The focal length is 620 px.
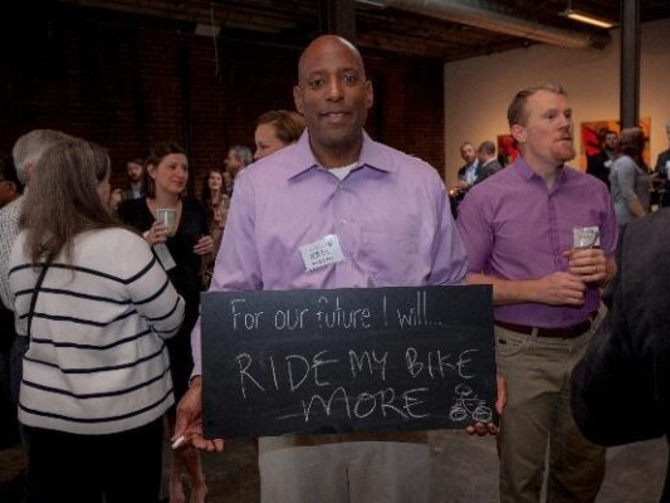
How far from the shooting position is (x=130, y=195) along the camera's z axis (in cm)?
739

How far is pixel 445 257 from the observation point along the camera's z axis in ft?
5.59

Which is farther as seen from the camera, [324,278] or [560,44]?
[560,44]

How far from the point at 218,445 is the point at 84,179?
94cm

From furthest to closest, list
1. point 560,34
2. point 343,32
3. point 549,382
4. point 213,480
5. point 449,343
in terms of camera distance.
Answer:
point 560,34 → point 343,32 → point 213,480 → point 549,382 → point 449,343

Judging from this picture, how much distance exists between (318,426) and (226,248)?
547 millimetres

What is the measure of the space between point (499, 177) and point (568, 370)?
72 centimetres

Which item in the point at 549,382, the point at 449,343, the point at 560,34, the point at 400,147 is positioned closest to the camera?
the point at 449,343

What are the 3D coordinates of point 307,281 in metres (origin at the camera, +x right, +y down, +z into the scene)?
(-0.07, 0.08, 1.62)

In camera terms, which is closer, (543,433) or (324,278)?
(324,278)

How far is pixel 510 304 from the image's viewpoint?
2.16 meters

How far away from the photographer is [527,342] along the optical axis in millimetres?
2141

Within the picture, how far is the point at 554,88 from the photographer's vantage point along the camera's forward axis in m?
2.25

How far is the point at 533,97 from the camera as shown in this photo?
223 cm

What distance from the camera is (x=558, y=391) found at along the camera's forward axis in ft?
6.99

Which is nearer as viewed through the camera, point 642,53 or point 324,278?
point 324,278

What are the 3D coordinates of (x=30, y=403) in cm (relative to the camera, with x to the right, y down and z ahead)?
(-89, 44, 184)

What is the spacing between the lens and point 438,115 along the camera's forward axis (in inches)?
496

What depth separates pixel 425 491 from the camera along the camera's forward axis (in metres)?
1.65

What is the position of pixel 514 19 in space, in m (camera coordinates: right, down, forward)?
(2.42, -3.12, 8.37)

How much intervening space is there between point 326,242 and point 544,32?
8.50m

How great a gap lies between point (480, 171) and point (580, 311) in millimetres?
5445

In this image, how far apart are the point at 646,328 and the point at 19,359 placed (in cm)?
219
